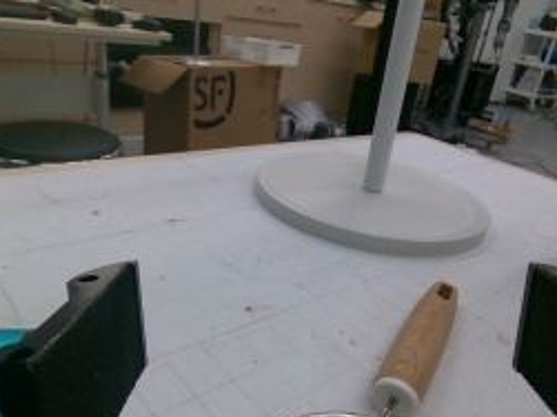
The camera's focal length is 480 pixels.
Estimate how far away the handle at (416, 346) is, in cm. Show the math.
Real size ≈ 2.2 cm
Edges: (398, 337), (440, 358)
Size in the image = √((440 - 398)² + (358 - 337)²) = 47 px
Depth = focal length · real size / size in the image = 480 · 2.2 / 47 = 22.5 cm
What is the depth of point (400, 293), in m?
0.31
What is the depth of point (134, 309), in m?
0.10
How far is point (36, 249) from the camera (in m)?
0.30
